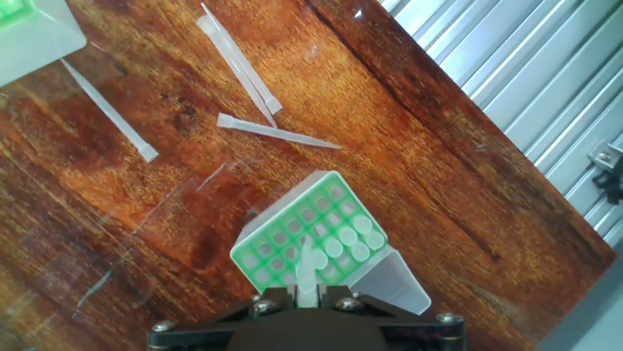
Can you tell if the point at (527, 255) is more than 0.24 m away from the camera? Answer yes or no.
yes
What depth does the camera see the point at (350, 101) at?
0.536 m
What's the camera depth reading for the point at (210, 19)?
0.515 m
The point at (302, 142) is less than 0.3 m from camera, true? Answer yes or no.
no
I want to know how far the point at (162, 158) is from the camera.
0.516 m
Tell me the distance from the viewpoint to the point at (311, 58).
0.529 m
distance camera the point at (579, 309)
0.581 m
